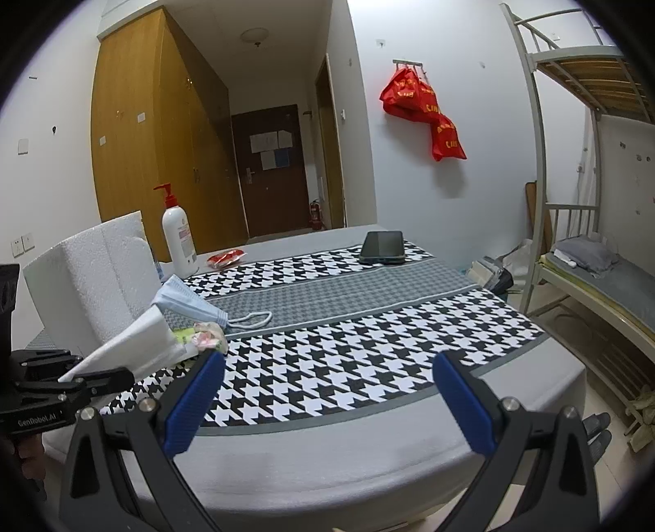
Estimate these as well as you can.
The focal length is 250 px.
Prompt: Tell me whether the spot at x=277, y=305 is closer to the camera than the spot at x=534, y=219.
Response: yes

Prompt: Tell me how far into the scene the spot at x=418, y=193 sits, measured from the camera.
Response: 1.37 m

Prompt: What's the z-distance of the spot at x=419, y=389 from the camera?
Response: 0.17 m

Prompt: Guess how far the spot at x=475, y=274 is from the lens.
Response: 1.49 m

